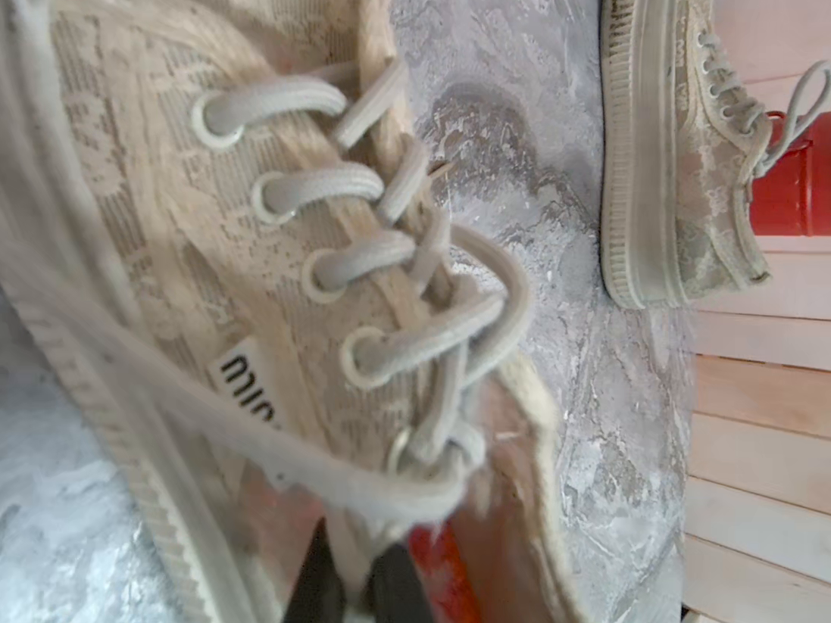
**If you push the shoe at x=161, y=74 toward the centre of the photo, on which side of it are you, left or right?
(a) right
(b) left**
b

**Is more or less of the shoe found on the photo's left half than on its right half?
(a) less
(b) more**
b

